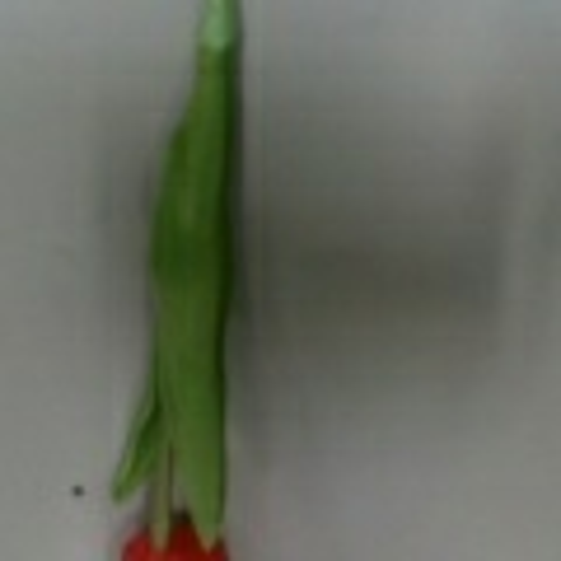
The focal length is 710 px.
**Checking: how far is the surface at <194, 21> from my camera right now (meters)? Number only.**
0.160

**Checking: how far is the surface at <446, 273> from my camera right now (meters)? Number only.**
0.182

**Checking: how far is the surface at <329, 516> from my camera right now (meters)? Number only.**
0.203

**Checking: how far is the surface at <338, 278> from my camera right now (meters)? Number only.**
0.181

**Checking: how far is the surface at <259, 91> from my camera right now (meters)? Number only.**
0.166

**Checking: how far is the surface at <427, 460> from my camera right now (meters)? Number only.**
0.199

